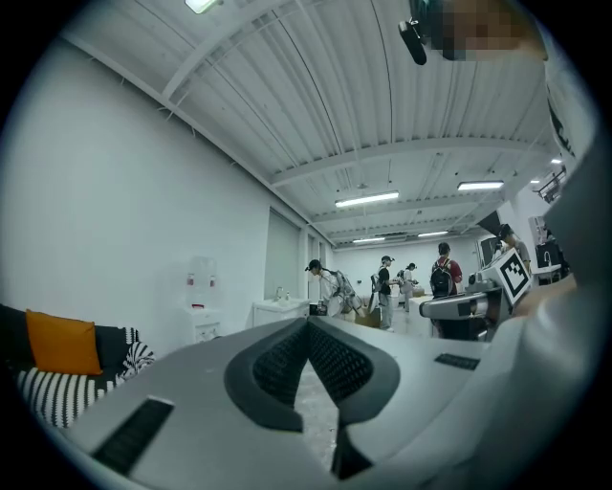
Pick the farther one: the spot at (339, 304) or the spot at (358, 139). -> spot at (339, 304)
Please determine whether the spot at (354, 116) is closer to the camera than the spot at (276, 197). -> yes
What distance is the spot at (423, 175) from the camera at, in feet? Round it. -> 7
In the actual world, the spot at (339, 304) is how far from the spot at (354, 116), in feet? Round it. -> 8
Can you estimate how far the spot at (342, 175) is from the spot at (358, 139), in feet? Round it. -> 3
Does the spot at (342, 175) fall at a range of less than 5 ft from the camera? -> no
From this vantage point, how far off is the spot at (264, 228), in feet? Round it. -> 8
